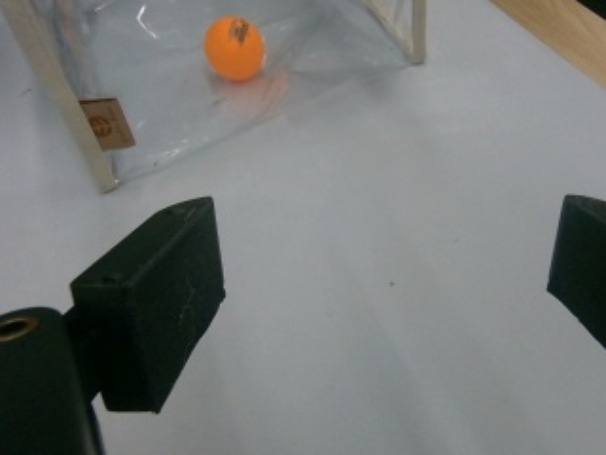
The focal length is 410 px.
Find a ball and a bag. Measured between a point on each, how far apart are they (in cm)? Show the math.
Ball: pixel (235, 48), depth ≈ 27.7 cm
Bag: pixel (50, 86), depth ≈ 19.1 cm
Gap in the image plane ≈ 8.3 cm
Depth gap = 27.7 - 19.1 = 8.6 cm
Total distance = sqrt(gap in the image plane^2 + depth gap^2) = sqrt(8.3^2 + 8.6^2) = 12.0 cm
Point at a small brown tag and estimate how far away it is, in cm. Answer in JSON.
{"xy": [106, 124], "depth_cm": 21.7}
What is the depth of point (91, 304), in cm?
6.6
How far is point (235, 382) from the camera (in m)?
0.189
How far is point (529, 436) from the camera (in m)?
0.177
